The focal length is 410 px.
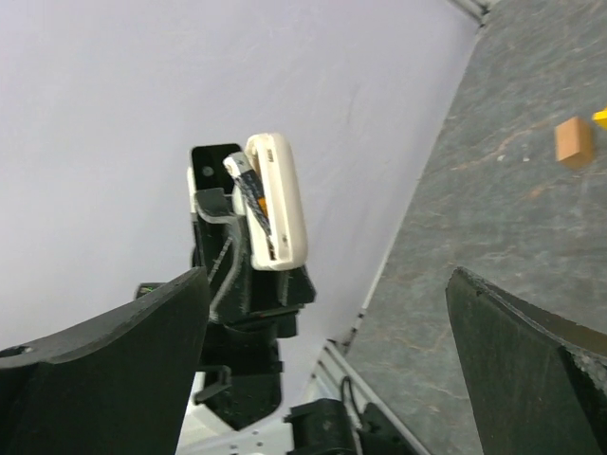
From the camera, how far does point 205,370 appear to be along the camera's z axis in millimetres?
346

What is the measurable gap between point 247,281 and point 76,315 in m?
0.567

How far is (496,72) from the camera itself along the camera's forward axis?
635 mm

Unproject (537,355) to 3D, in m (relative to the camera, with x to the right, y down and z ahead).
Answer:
(0.048, 0.027, 0.081)

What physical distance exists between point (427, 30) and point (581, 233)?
55.1 centimetres

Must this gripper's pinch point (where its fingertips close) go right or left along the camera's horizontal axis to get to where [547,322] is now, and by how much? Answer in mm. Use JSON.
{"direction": "right", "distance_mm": 46}

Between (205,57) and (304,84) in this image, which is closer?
(205,57)

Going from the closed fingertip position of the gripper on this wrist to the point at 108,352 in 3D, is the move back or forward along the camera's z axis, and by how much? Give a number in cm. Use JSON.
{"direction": "back", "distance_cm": 6.6}

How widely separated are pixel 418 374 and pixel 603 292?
0.844 feet

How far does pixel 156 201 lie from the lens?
687 mm

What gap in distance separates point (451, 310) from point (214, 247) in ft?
0.579

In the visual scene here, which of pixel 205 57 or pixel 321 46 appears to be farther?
pixel 321 46

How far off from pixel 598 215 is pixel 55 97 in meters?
0.728

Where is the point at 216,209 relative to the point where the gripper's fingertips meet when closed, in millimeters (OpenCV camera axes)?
(-67, -30, 132)

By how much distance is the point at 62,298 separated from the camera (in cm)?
66.8

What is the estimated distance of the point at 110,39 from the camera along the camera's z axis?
0.641 meters

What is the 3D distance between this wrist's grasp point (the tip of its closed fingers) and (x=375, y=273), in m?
0.684

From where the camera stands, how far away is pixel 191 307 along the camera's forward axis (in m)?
0.130

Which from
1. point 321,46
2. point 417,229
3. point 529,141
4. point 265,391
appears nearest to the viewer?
point 265,391

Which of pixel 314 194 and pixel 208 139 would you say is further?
pixel 314 194

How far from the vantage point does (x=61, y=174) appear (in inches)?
25.43

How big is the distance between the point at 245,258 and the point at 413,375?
0.419 metres

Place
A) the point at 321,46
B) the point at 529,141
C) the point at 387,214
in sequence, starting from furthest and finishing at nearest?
the point at 387,214 > the point at 321,46 > the point at 529,141

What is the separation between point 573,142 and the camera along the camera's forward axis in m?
0.417

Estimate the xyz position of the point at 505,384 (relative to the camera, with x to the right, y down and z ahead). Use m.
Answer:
(0.049, 0.038, 0.096)

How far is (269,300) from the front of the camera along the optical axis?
10.19 inches

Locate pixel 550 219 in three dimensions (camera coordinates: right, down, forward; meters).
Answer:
(0.276, -0.009, 0.436)
